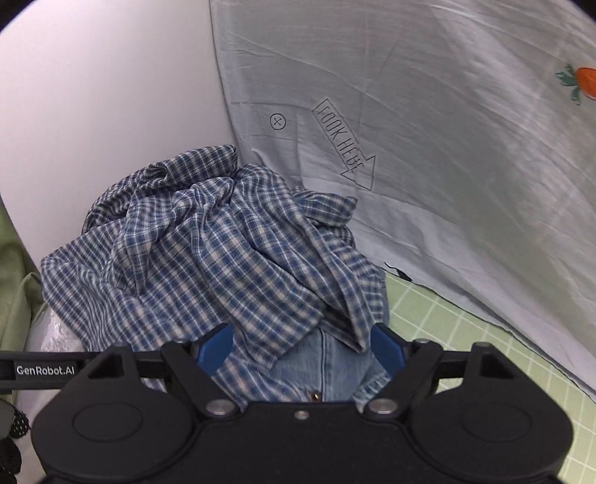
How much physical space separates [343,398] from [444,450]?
0.607ft

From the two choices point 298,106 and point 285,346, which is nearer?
point 285,346

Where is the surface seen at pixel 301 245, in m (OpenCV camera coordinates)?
(-0.002, -0.010, 0.216)

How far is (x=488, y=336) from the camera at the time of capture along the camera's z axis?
10.64 inches

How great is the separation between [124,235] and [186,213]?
0.173 feet

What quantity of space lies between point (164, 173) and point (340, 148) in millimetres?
241

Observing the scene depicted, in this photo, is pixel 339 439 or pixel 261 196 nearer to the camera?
pixel 339 439

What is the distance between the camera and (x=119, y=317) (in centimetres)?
17.2

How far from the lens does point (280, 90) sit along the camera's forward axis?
369mm

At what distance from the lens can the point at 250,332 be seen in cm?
19.1

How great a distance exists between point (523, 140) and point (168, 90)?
0.444 metres

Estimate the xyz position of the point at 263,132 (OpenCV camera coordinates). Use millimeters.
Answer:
(-69, -213, 434)

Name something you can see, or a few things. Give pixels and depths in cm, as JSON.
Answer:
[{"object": "green grid mat", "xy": [466, 335], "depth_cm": 27.6}, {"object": "denim garment", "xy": [324, 369], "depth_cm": 21.2}]

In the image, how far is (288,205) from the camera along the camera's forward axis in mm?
229

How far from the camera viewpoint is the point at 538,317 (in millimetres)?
240

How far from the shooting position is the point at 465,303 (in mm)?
302

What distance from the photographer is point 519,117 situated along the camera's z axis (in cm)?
16.7

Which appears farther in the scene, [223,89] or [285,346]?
[223,89]
